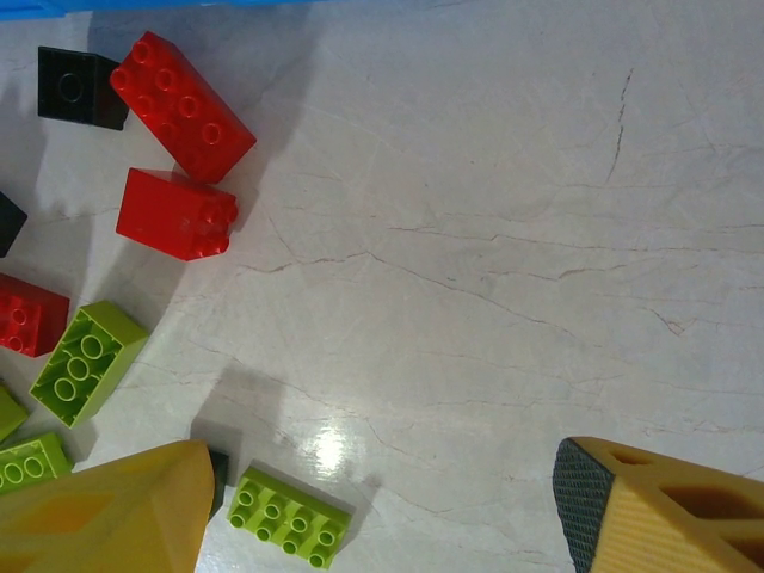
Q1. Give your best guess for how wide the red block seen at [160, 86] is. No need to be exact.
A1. around 34 mm

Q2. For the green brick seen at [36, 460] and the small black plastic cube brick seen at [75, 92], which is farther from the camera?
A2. the green brick

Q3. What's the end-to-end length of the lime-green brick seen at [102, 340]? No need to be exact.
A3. around 68 mm

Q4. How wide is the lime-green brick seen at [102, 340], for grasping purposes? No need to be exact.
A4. around 36 mm

